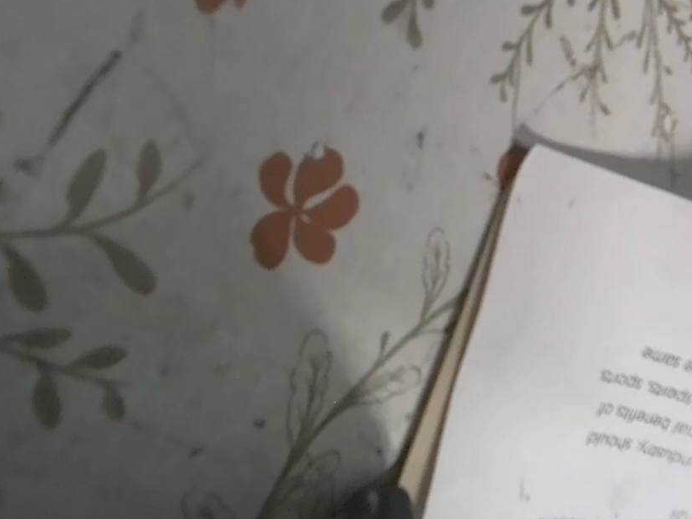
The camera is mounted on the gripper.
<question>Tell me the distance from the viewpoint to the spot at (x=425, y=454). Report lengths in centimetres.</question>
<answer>10.3 cm.</answer>
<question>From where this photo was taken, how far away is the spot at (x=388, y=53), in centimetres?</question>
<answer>About 8.0 cm.</answer>
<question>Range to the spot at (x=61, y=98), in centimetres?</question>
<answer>Estimated at 6.5 cm.</answer>
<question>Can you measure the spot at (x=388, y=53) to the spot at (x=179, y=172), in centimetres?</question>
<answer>The distance is about 3.3 cm.</answer>
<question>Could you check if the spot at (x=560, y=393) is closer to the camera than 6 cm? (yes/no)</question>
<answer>No.</answer>
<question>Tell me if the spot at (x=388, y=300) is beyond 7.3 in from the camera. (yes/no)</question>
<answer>No.</answer>
